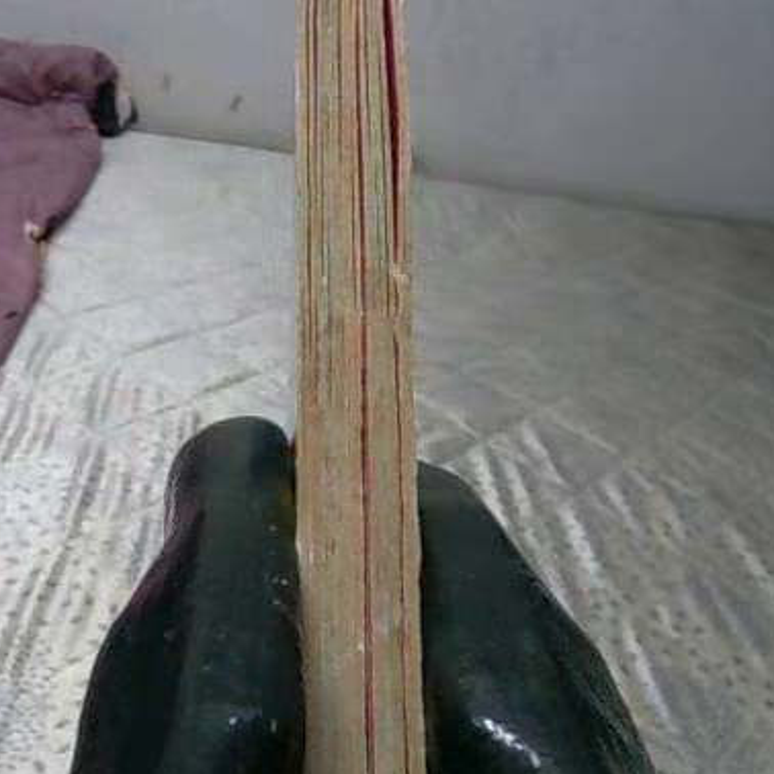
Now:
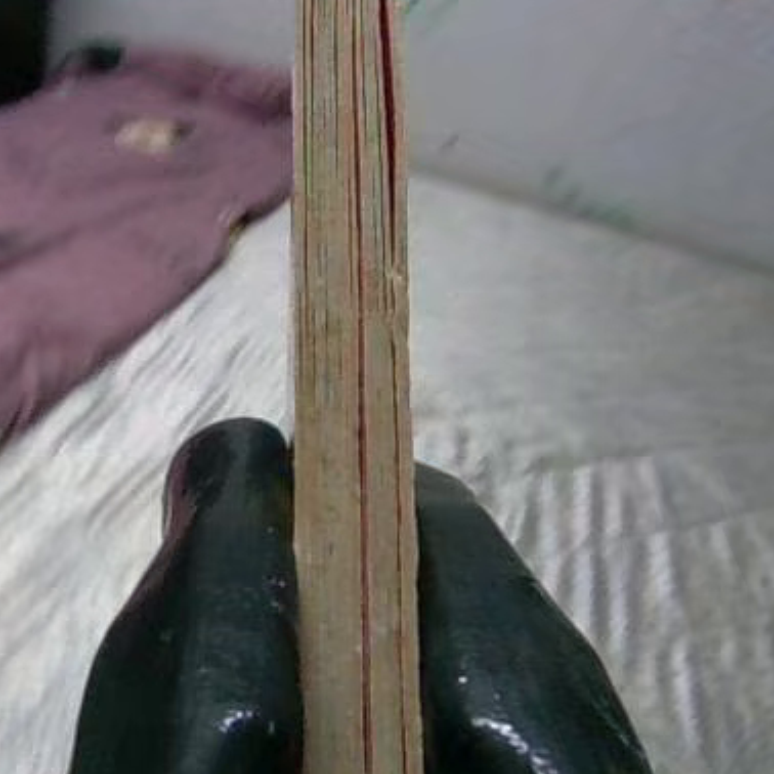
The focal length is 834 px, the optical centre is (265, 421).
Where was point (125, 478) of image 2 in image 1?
[24, 592]
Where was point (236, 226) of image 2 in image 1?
[42, 241]
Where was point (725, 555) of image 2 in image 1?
[627, 512]
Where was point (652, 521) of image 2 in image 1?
[556, 491]
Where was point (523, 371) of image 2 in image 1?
hidden
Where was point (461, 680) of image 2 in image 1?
on the gripper
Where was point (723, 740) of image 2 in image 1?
[695, 716]
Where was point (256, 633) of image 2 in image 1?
on the gripper
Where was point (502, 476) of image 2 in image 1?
hidden
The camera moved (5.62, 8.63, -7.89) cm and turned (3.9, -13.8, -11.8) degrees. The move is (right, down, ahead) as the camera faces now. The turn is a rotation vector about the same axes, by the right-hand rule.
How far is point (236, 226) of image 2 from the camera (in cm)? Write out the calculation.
Match in image 1: (42, 241)
Lens distortion: small
With the camera's turn undone = (42, 241) rotated by (-3.9, 13.8, 11.8) degrees = (282, 284)
Shift in y = 284 - 226 = 58 px
Pixels from centre = 284 - 421 = -137 px
Depth = (focal length * move down - pixels from centre * move ahead) / shift = (834 * 8.63 - (-137) * (-7.89)) / 58 = (7197.42 - 1080.93) / 58 = 6116.49 / 58 = 105.5 cm
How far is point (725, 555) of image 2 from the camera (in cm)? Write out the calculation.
Match in image 1: (627, 512)
Lens distortion: small
With the camera's turn undone = (627, 512) rotated by (-3.9, 13.8, 11.8) degrees = (866, 695)
Shift in x = 866 - 725 = 141 px
Pixels from centre = 866 - 265 = 601 px
Depth = (focal length * move right - pixels from centre * move ahead) / shift = (834 * 5.62 - 601 * (-7.89)) / 141 = (4687.08 - (-4741.89)) / 141 = 9428.97 / 141 = 66.9 cm
